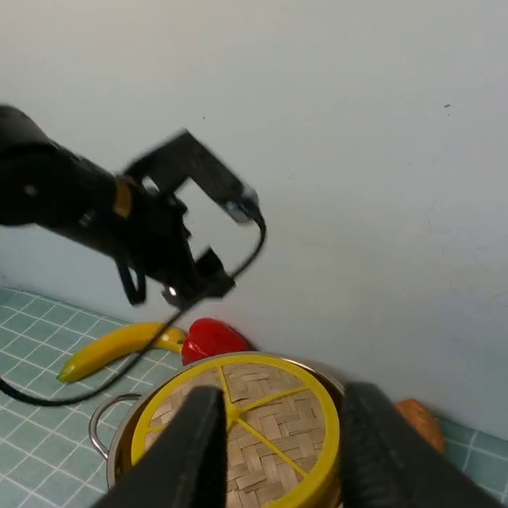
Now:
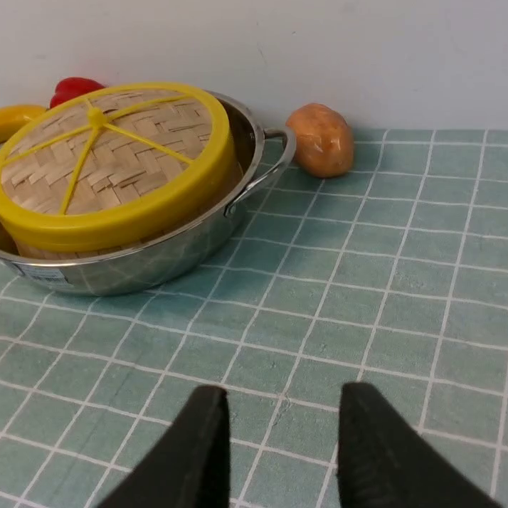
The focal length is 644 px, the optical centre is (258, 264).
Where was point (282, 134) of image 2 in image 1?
hidden
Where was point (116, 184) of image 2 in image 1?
[241, 488]
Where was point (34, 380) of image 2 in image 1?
out of view
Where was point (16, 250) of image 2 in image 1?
out of view
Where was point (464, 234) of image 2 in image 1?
out of view
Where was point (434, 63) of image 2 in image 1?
out of view
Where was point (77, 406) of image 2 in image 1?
out of view
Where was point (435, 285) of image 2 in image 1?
out of view
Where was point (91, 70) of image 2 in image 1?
[221, 317]
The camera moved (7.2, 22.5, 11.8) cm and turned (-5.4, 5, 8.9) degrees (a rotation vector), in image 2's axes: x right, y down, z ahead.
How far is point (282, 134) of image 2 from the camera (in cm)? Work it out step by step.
Same point in image 1: hidden, so can't triangulate
Depth: about 57.4 cm
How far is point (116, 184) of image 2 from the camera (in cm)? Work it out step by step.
Same point in image 1: (241, 488)
Lens distortion: small
With the camera's turn undone = (241, 488) rotated by (5.4, -5, -8.9) degrees = (215, 427)
Disparity in y = 427 - 184 = 243 px
Pixels from centre = 427 - 264 = 163 px
Depth = (focal length * move down - pixels from centre * move ahead) / disparity = (644 * 22.5 - 163 * 11.8) / 243 = (14490 - 1923.4) / 243 = 12566.6 / 243 = 51.7 cm
